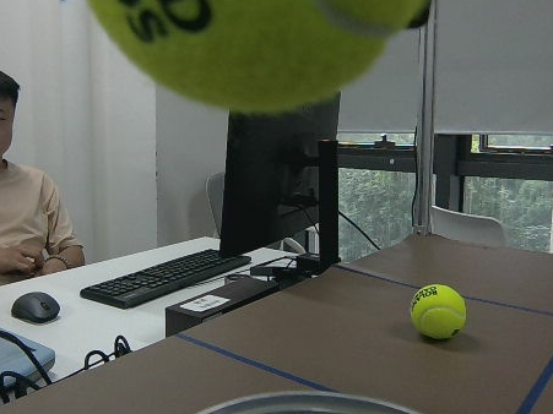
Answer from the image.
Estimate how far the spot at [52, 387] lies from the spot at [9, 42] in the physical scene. about 2001 mm
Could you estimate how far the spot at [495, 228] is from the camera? about 1943 mm
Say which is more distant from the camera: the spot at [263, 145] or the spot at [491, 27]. the spot at [491, 27]
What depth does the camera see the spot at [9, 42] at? about 2198 mm
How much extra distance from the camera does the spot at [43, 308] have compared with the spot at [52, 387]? about 448 mm
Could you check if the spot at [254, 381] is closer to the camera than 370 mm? no
